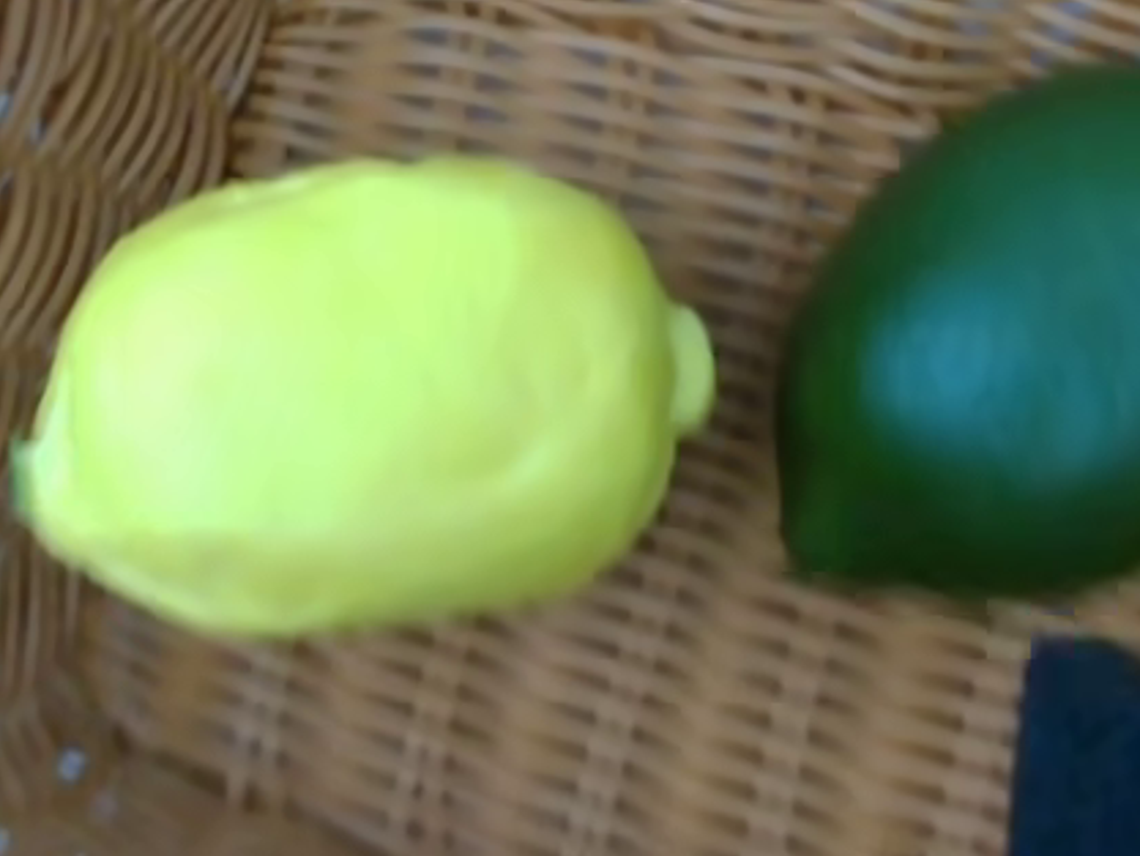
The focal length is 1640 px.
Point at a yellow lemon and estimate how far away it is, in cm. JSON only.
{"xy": [359, 392], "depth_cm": 18.5}
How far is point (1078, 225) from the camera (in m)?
0.196
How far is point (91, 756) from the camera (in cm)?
24.0
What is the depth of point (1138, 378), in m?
0.192
